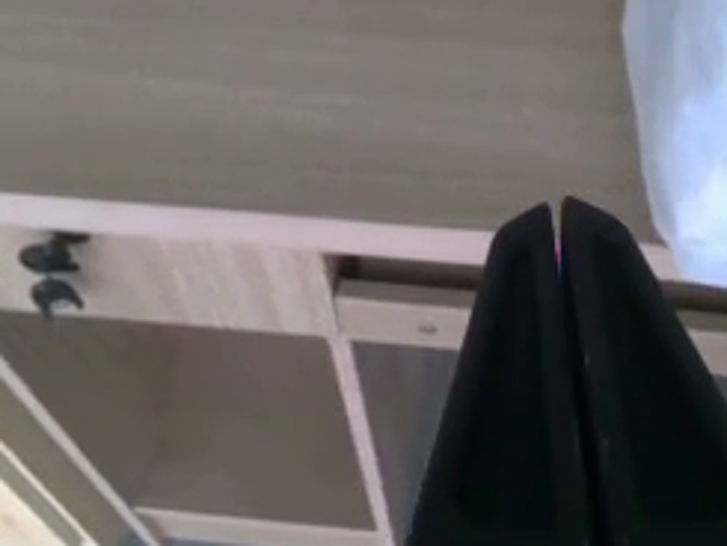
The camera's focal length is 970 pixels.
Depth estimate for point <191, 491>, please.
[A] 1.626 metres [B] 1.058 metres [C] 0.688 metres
B
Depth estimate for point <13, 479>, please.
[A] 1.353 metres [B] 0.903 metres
B
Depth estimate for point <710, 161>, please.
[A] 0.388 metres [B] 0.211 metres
A
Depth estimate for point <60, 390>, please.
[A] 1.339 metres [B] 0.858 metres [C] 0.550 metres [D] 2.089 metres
B
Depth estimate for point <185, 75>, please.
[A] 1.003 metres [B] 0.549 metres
B
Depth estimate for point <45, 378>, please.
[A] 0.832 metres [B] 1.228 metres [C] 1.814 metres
A
